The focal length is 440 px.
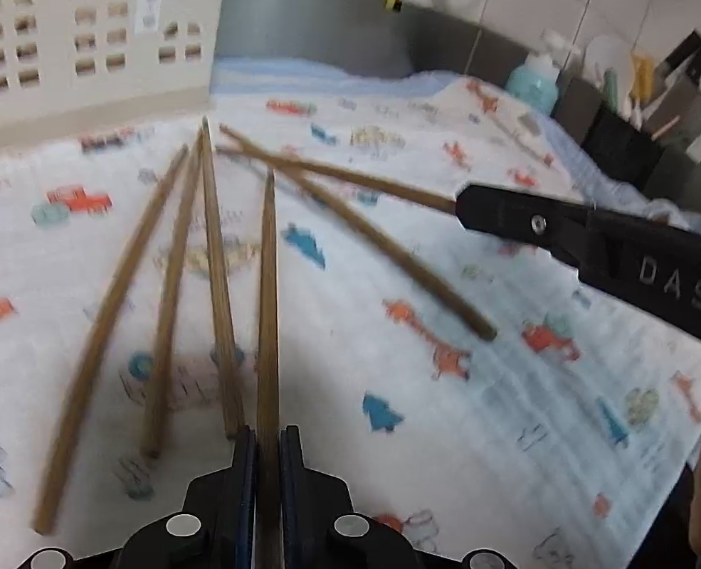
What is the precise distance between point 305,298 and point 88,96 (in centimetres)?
21.4

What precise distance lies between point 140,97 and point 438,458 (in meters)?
0.301

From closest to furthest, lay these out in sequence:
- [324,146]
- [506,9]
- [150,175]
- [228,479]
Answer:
[228,479] → [150,175] → [324,146] → [506,9]

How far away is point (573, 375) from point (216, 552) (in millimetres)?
218

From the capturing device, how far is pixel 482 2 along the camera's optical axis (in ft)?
1.859

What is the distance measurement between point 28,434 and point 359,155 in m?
0.288

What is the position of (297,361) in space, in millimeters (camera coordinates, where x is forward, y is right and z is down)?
(174, -21, 31)

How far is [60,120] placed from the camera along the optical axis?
0.241 meters

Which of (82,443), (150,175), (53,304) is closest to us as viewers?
(82,443)

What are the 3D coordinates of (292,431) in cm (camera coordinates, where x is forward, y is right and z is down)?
(11.7, -1.6, 4.1)

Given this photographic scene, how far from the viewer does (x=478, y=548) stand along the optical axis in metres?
0.137

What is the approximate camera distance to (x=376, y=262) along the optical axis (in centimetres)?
23.8

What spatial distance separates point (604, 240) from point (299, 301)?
135 millimetres

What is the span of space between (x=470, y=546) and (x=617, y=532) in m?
0.090

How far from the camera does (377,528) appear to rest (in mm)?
76

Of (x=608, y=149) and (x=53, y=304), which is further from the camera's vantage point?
(x=608, y=149)

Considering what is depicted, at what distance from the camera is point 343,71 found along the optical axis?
0.500 m

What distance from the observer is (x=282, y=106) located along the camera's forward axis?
36.7 centimetres

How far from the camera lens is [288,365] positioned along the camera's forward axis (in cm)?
17.2

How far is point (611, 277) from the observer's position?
97 millimetres

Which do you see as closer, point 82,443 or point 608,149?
point 82,443

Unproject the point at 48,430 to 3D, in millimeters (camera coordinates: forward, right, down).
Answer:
(119, -103, 50)

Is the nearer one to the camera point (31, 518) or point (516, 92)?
point (31, 518)
